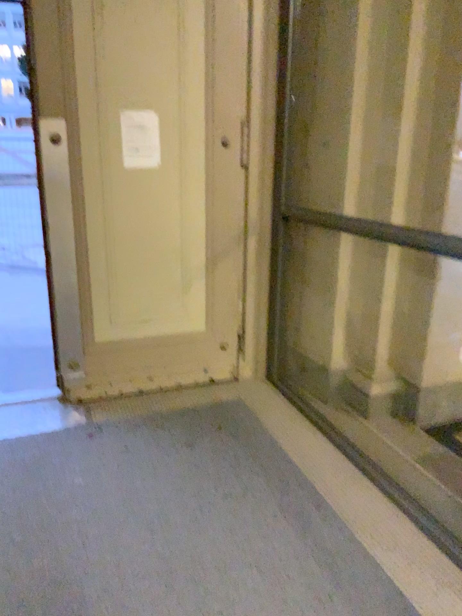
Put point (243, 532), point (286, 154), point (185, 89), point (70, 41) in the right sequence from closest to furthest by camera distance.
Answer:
1. point (243, 532)
2. point (70, 41)
3. point (185, 89)
4. point (286, 154)

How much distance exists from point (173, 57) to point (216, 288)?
1.32 metres

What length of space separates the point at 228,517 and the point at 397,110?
7.05 ft

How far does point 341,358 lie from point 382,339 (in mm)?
293

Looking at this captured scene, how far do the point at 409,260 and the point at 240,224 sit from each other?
3.32 feet

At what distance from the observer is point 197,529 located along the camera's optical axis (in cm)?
209

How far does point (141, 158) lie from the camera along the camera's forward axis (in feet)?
9.32

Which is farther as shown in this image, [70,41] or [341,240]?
[341,240]

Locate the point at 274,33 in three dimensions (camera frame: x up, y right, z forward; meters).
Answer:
(1.51, 0.25, 2.89)

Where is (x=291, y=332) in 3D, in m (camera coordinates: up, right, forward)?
(-0.20, 0.39, 3.29)

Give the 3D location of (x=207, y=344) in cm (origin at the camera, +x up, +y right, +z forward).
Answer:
(-27, -15, 324)

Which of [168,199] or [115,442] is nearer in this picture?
[115,442]

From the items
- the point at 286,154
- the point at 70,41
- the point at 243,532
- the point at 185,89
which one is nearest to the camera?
the point at 243,532

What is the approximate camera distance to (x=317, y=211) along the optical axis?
3.08 metres

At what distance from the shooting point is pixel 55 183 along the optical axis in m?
2.70

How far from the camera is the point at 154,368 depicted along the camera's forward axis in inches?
124

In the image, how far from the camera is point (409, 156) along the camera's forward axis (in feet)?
8.77

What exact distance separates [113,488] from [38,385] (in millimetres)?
1313

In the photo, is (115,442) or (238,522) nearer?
(238,522)

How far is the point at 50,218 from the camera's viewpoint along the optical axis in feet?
8.97

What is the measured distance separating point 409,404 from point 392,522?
870 millimetres

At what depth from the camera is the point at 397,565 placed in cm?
192

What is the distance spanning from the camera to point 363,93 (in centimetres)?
267
